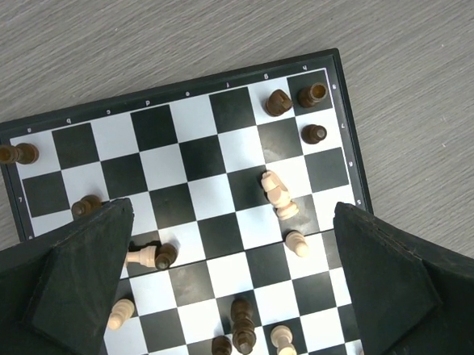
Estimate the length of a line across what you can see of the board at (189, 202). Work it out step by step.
True size ≈ 20.3 cm
Opposite edges: (164, 87), (218, 333)
Size in the image = sqrt((218 - 164)^2 + (333 - 87)^2) = 252 px
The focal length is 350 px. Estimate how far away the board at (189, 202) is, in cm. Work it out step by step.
Depth = focal length * true size / size in the image = 350 * 20.3 / 252 = 28.2 cm
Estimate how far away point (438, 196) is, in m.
0.302
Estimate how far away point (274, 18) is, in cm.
29.2
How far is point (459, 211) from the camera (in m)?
0.303
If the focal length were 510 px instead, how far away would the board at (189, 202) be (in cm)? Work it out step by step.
Depth = focal length * true size / size in the image = 510 * 20.3 / 252 = 41.1 cm
